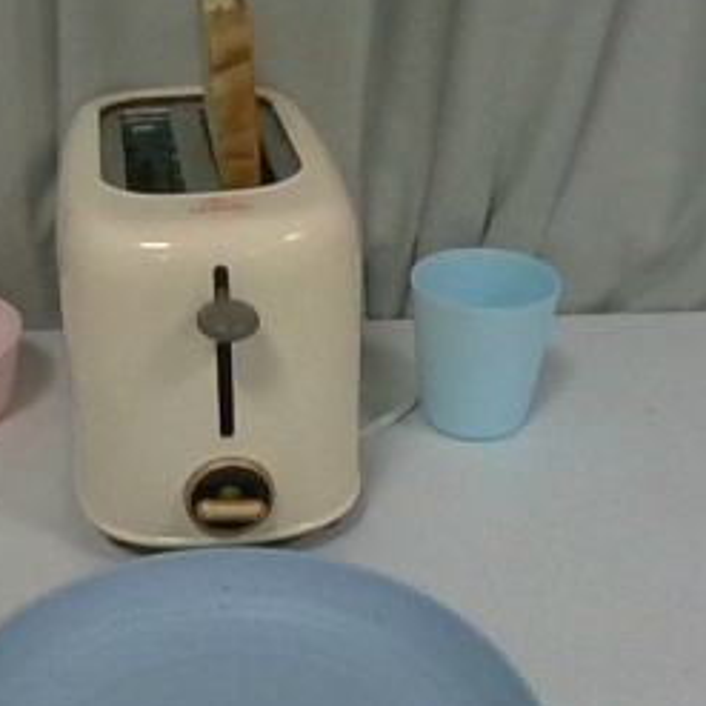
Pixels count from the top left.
Operator: right or left: to end up in the horizontal centre of the frame, which way does the toaster move? Format: JSON
Robot: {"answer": "right"}
Operator: Is the gripper opening of 90 mm wide enough to fit around the toaster? Format: JSON
Robot: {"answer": false}
